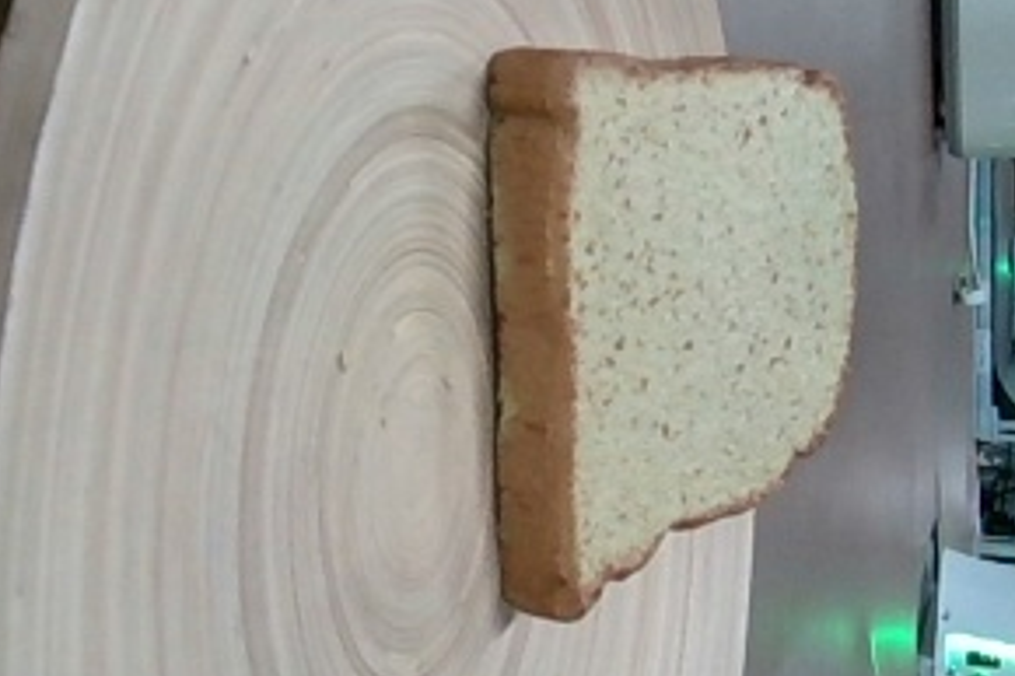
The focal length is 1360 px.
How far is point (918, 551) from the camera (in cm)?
120.8
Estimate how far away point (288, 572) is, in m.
0.204
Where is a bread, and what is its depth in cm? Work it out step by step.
Location: (670, 201)
Endpoints: (673, 64), (673, 527)
Span in the image = 527 - 64 = 463 px
Actual span ≈ 10.2 cm
Depth = focal length × actual span / span in the image = 1360 × 10.2 / 463 = 30.0 cm
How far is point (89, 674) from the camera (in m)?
0.140
